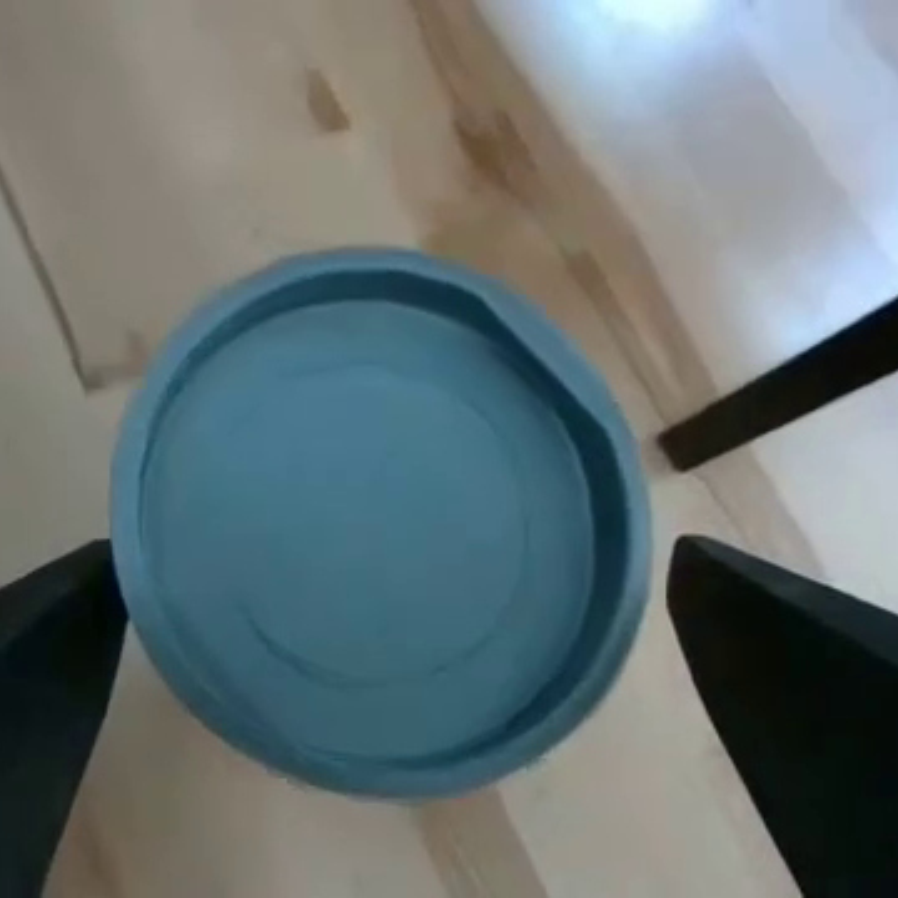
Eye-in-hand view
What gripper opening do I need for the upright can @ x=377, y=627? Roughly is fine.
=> 0.06 m
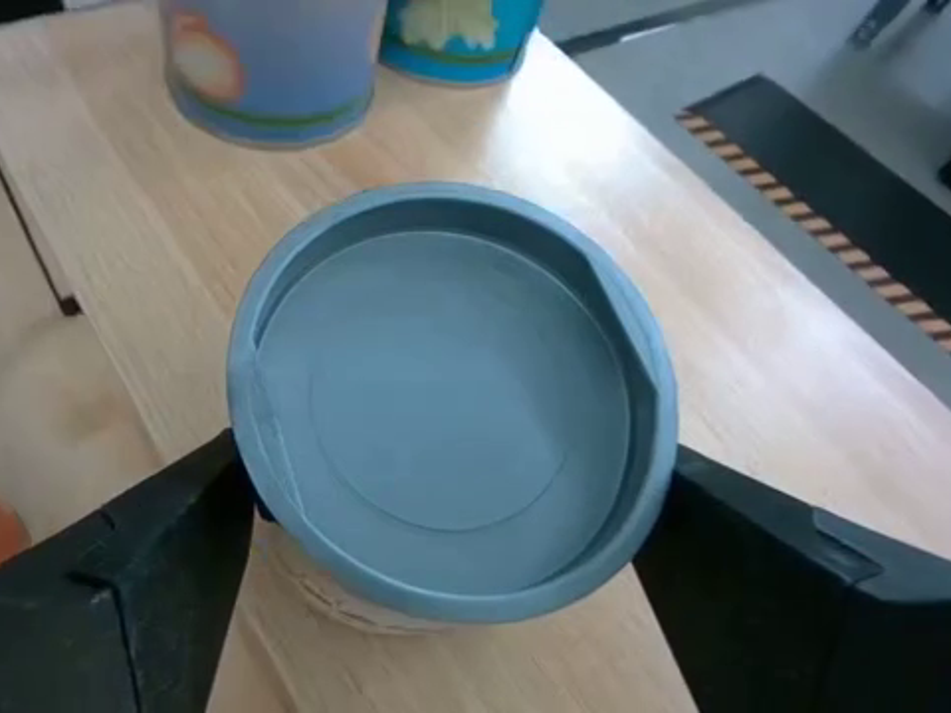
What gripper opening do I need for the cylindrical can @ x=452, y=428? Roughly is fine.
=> 0.06 m
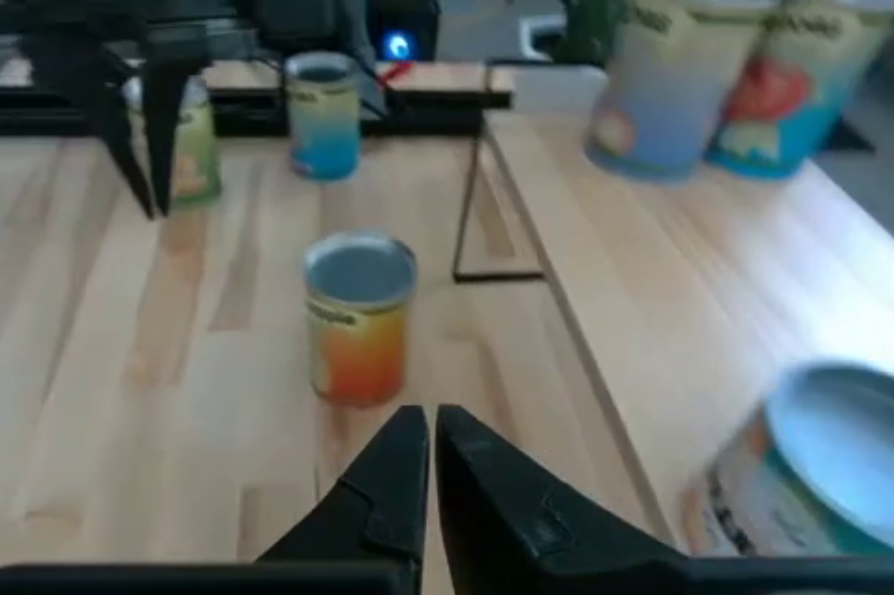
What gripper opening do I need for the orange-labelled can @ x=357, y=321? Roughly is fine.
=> 0.06 m
